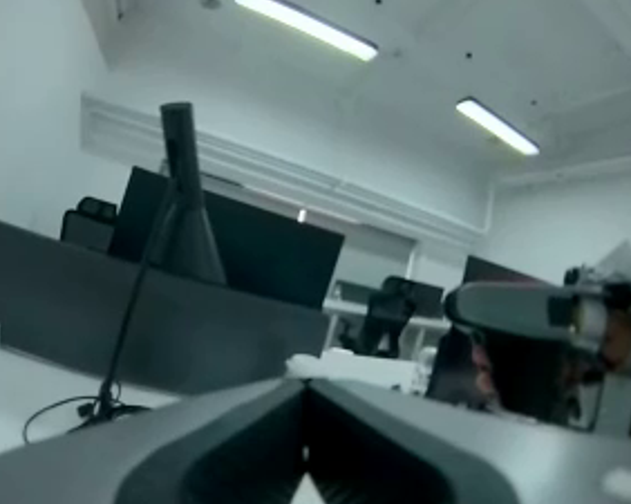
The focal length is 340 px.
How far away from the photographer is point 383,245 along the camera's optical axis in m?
4.694

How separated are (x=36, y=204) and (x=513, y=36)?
4.406 metres

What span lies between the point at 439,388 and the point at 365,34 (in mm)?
3281

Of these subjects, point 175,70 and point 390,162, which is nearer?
point 175,70

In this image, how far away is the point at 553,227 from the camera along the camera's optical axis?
388.4 centimetres

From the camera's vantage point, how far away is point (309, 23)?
221.9cm

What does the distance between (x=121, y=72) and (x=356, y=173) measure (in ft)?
9.500

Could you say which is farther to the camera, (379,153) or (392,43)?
(379,153)

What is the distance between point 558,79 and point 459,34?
1.204 metres

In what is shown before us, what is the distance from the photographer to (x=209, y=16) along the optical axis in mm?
2891

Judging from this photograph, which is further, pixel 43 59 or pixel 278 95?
pixel 278 95

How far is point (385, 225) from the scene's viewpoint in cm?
439.6

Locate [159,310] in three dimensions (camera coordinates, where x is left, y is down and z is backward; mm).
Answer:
(319, 124, -654)

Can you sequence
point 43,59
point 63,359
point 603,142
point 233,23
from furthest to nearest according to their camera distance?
point 603,142, point 233,23, point 43,59, point 63,359

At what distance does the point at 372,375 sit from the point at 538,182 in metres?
4.332

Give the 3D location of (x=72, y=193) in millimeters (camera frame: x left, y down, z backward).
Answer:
(2473, -562, -2931)

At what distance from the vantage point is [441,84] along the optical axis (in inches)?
136.91

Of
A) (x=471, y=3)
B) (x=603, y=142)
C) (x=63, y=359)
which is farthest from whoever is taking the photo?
(x=603, y=142)

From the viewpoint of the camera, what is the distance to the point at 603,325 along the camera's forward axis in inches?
7.33

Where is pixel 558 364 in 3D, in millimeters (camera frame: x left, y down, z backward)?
(-178, 85, -217)

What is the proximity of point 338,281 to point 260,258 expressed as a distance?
3159 mm

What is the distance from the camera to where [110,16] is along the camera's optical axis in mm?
2604

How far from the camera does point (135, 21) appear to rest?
2.852 m
